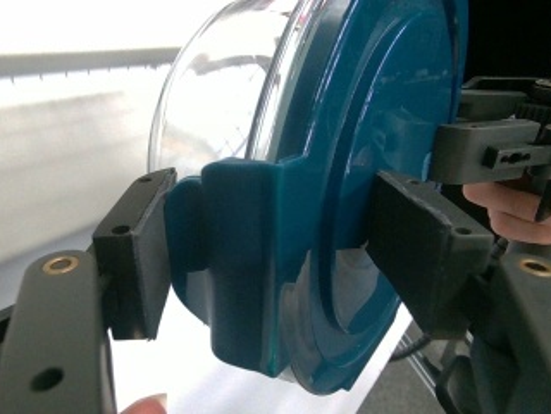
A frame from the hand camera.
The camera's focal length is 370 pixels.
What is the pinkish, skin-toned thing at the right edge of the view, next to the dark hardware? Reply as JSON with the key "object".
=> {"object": "a person's hand"}
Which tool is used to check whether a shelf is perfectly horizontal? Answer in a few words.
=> A spirit level
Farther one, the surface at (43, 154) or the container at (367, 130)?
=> surface at (43, 154)
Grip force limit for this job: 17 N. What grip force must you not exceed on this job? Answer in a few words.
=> 17 N
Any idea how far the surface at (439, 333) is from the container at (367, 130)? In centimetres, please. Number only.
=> 5.3
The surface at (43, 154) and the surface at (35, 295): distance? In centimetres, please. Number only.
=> 30.3
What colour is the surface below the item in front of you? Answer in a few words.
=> White
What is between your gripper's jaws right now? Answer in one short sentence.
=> A round clear container with a teal-blue lid is between the jaws.
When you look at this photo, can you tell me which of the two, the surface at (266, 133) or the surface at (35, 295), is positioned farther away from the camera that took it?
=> surface at (266, 133)
